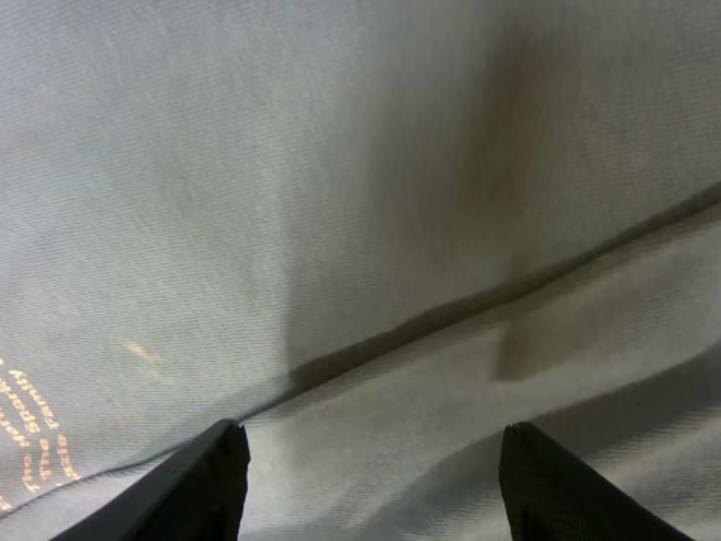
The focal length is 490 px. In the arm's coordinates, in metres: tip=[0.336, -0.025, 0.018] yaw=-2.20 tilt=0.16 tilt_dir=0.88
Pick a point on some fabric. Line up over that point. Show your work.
Fabric: pixel (305, 217)
Going straight down, the gripper lands at: (389, 367)
Gap right in the image ≈ -0.019 m
Gap up in the image ≈ 0.037 m
Image right, in the arm's axes = (cos(yaw), sin(yaw)) = (cos(-2.20), sin(-2.20)) = (-0.589, -0.808)
Image up, in the arm's axes = (-sin(yaw), cos(yaw)) = (0.808, -0.589)
Move = gap right * image right + gap up * image up = -0.019 * (-0.589, -0.808) + 0.037 * (0.808, -0.589) = (0.041, -0.006) m
Goal = tip + move = (0.336, -0.025) + (0.041, -0.006) = (0.377, -0.031) m
Length of the move = sqrt(0.041^2 + (-0.006)^2) = 0.041 m
Lined up to begin with (within 0.02 m)? 0.041 >= 0.02, so no
